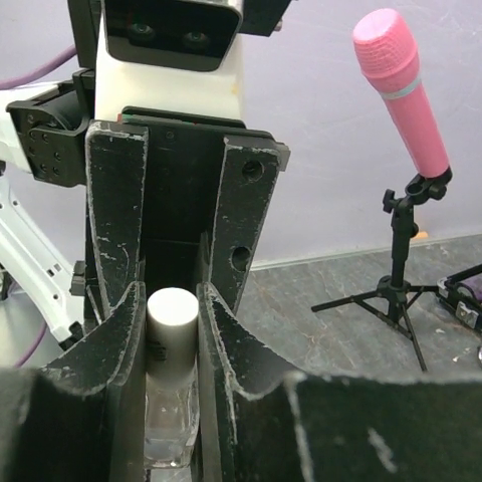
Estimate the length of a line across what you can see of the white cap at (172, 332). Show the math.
True size ≈ 3.1 cm
Edge pixels: (172, 288), (172, 389)
Size in the image = 389 - 288 = 101 px
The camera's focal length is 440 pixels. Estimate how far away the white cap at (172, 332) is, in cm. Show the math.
Depth = focal length × true size / size in the image = 440 × 3.1 / 101 = 13.5 cm
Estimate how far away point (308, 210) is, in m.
0.770
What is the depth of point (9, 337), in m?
0.706
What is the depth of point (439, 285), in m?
0.587
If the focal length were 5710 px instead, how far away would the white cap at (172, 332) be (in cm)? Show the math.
Depth = focal length × true size / size in the image = 5710 × 3.1 / 101 = 175.3 cm
